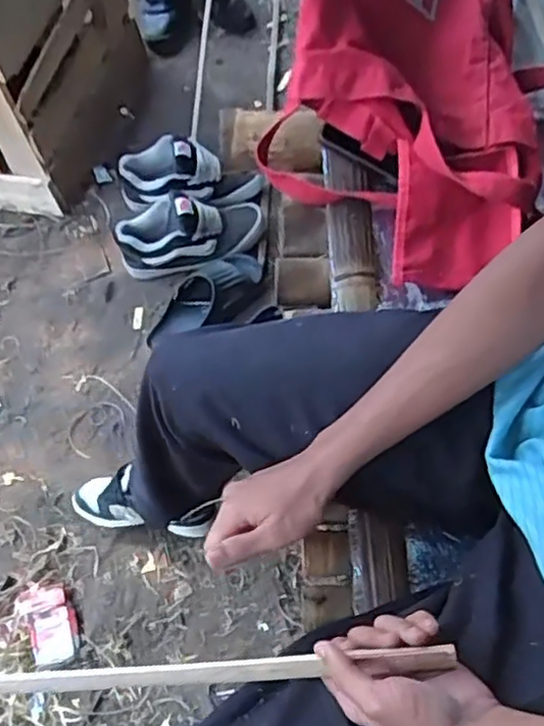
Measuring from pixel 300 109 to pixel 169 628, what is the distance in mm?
740

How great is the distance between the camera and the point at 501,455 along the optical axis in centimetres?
48.6

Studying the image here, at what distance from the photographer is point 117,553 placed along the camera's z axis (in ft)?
3.611

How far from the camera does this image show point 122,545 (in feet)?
3.632

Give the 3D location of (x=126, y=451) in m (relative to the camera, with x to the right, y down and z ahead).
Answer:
(-0.254, 0.163, 1.203)

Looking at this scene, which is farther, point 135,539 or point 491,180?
point 135,539

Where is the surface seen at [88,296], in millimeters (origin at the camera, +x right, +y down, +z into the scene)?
(-347, -111, 1373)

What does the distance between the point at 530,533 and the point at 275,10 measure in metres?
1.582

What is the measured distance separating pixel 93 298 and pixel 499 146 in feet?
2.836

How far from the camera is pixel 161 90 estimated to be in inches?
65.22

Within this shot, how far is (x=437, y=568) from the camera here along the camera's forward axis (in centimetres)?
57.2

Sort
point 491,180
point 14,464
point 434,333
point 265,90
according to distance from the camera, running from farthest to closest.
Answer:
point 265,90, point 14,464, point 491,180, point 434,333

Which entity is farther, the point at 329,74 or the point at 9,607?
the point at 9,607

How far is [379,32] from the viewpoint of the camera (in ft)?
2.404

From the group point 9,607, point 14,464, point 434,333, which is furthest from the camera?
point 14,464

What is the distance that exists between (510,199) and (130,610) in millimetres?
792

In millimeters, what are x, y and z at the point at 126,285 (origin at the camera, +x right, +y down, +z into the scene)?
(-272, -131, 1359)

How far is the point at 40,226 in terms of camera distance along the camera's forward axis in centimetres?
147.3

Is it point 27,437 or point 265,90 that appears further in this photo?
point 265,90

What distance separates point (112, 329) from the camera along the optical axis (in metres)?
1.320

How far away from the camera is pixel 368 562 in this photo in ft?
1.899

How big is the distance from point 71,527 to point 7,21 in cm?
86.9

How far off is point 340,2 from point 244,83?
96.1 cm
